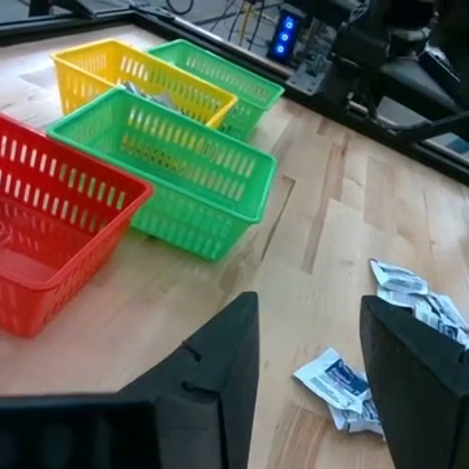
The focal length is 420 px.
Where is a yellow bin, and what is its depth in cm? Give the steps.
Position in the image: (103, 64)
Edges: (56, 73), (220, 89)
Size in the image = sqrt((220 - 56)**2 + (89 - 73)**2) = 165 px
Actual size ~ 16.9 cm
Distance from the camera = focal length * actual size / size in the image = 420 * 16.9 / 165 = 43.0 cm
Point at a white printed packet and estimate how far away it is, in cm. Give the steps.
Position in the image: (326, 375)
Edges: (312, 361), (362, 410)
Size in the image = sqrt((362 - 312)**2 + (410 - 361)**2) = 70 px
Actual size ~ 4.5 cm
Distance from the camera = focal length * actual size / size in the image = 420 * 4.5 / 70 = 27.0 cm
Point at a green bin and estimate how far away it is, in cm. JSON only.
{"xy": [210, 173], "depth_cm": 39.6}
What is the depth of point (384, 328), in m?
0.087
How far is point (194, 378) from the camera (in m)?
0.064
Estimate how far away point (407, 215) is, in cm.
55.5
